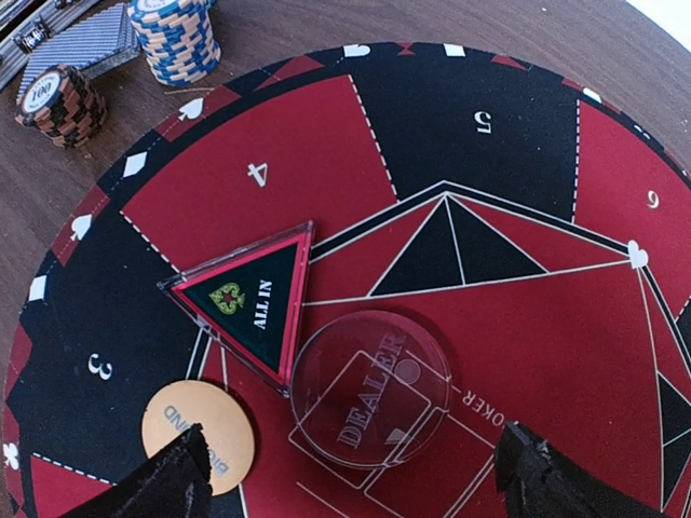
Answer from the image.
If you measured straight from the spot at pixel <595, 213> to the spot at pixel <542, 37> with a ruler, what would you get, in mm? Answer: 137 millimetres
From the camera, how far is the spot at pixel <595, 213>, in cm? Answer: 15.9 centimetres
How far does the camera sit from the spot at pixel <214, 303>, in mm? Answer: 140 millimetres
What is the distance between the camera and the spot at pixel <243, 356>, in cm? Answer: 13.4 centimetres
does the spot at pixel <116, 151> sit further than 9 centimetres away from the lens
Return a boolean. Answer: true
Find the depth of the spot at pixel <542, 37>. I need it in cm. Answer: 20.0 centimetres
